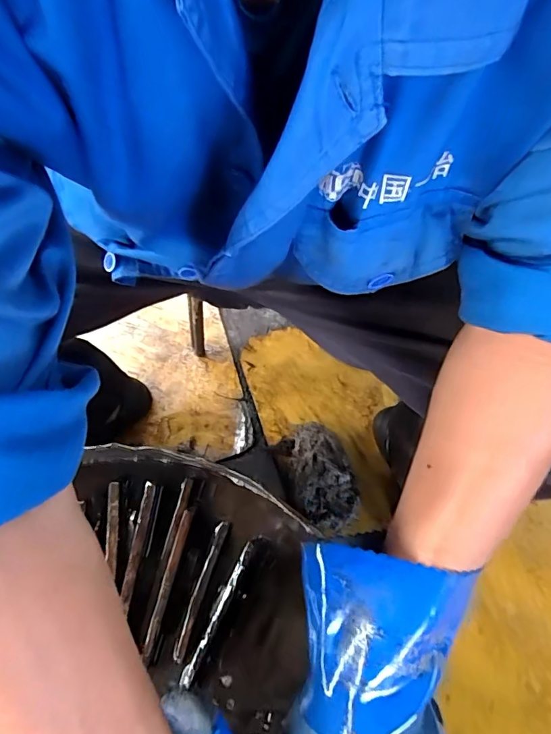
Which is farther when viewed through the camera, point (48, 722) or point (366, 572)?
point (366, 572)

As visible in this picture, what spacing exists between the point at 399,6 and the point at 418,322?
0.284 meters

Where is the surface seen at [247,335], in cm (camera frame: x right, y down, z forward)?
(-5.9, -6.6, 96.9)

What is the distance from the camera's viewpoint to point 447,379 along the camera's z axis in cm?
32.8

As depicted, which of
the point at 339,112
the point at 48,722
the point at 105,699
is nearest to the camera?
the point at 339,112

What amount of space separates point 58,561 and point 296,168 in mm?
215

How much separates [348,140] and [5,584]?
0.793 ft

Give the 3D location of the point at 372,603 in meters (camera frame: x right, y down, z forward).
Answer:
(0.058, 0.142, 0.277)

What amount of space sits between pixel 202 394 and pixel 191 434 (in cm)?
8.4

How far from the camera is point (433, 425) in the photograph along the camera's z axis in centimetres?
32.3

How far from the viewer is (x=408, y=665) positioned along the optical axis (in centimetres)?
28.3

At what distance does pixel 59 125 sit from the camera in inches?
8.88

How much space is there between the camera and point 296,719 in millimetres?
300

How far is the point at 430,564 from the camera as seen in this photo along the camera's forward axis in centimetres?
27.9

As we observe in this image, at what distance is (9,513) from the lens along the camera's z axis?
0.625ft

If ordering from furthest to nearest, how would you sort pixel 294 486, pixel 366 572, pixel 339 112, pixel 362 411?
pixel 362 411 > pixel 294 486 > pixel 366 572 > pixel 339 112

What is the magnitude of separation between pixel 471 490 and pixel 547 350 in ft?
0.316

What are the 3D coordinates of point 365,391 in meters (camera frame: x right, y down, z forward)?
(0.178, 0.049, 0.910)

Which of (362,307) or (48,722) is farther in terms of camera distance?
(362,307)

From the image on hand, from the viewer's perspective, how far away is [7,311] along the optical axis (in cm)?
18.9

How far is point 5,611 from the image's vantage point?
7.73 inches
